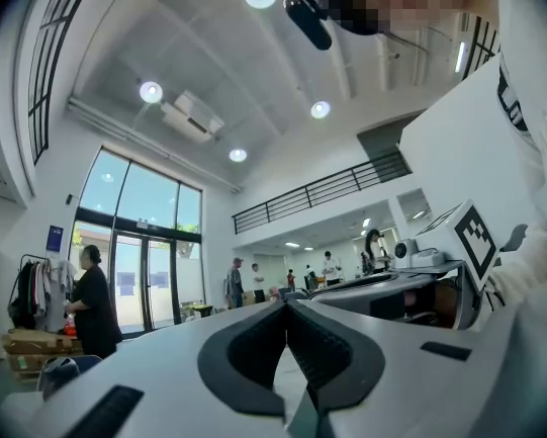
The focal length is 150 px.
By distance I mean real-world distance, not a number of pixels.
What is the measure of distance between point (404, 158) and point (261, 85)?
503.3 cm

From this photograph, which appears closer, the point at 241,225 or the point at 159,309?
the point at 159,309

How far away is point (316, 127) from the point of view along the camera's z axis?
536.2cm

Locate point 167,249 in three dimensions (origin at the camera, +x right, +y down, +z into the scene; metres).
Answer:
(-3.003, 0.838, 3.809)

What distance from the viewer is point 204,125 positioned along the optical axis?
12.014ft

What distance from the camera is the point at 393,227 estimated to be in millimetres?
7639

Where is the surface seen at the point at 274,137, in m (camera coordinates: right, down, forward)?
(0.023, -3.403, 5.922)

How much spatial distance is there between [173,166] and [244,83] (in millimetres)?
3411

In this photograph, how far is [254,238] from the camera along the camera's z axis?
212.41 inches

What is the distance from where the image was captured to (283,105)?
4.786 m

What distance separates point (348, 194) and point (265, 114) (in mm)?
3955

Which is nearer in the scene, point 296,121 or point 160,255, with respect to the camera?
point 160,255

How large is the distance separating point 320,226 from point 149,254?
5112 millimetres

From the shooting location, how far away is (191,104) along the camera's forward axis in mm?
3239

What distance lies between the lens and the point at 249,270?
5877 millimetres

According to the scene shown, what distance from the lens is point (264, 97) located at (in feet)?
14.316

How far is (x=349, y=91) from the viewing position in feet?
14.197

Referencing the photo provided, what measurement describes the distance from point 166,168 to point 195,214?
179.0 centimetres

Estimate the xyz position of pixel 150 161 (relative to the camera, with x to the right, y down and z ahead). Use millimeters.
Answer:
(-3592, -1691, 3655)

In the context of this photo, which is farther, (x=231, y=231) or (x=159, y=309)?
(x=231, y=231)

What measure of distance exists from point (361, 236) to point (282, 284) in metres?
5.195
